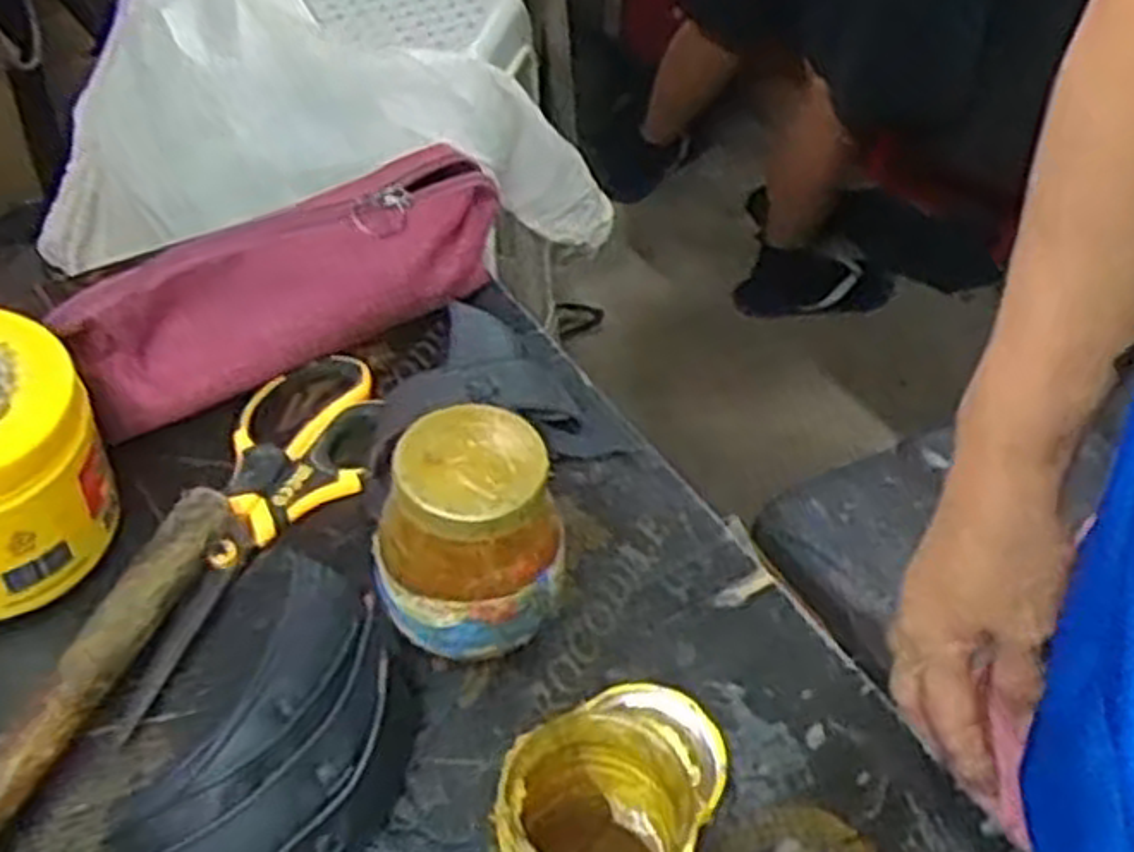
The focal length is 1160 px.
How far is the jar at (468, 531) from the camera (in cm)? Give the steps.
Edges: (468, 403), (468, 661)
True size: about 9.6 cm
Size in the image = 661 - 403 = 258 px
Distance from the camera = focal length * true size / size in the image = 1160 * 9.6 / 258 = 43.2 cm
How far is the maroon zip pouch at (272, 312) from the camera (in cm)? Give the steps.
Edges: (81, 374), (496, 194)
True size: about 21.8 cm
Size in the image = sqrt((496 - 81)^2 + (374 - 194)^2) = 452 px
Distance from the camera = focal length * true size / size in the image = 1160 * 21.8 / 452 = 55.9 cm
